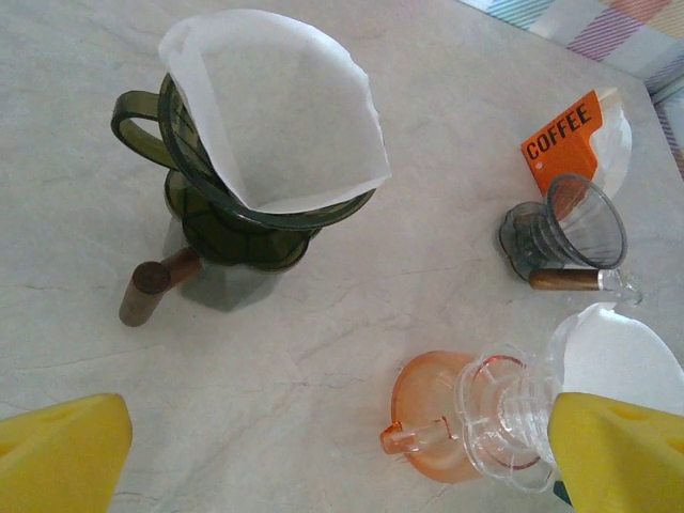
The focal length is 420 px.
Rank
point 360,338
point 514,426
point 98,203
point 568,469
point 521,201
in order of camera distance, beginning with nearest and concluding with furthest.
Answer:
point 568,469
point 514,426
point 98,203
point 360,338
point 521,201

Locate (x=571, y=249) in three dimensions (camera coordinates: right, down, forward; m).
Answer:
(0.220, -0.008, 0.389)

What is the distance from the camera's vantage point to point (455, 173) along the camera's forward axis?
48.4 cm

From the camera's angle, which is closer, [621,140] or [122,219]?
[122,219]

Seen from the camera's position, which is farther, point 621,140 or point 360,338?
point 621,140

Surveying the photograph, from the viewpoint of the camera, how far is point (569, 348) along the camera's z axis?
208 mm

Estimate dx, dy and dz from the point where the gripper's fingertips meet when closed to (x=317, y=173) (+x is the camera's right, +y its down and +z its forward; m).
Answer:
(-0.010, -0.080, 0.133)

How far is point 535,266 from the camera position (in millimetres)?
436

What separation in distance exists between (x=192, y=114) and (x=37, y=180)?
0.22 meters

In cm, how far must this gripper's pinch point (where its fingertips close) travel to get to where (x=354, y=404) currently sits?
25.8

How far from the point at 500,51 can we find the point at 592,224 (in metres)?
0.32

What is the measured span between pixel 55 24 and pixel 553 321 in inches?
22.01

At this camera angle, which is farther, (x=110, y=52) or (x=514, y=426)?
(x=110, y=52)

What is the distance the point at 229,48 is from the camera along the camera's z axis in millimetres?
190

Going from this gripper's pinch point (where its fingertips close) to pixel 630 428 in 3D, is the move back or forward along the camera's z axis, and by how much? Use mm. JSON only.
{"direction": "back", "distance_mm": 21}

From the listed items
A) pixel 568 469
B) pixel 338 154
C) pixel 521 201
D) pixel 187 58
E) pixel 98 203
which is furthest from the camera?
pixel 521 201

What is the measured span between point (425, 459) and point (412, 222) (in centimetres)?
22.1

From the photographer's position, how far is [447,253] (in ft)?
1.42

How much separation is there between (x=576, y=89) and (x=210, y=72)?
2.245 feet

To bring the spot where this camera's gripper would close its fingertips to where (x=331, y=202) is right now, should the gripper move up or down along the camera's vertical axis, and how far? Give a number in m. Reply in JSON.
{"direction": "up", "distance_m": 0.059}

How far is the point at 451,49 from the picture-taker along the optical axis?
57.2 centimetres

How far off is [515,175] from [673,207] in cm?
33.8

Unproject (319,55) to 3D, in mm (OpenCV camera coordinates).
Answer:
(-8, -99, 204)

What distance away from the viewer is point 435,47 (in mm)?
558

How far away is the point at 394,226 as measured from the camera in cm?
42.0

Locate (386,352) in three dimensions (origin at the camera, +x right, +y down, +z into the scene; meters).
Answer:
(0.044, 0.082, 0.365)

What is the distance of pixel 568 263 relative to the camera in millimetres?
411
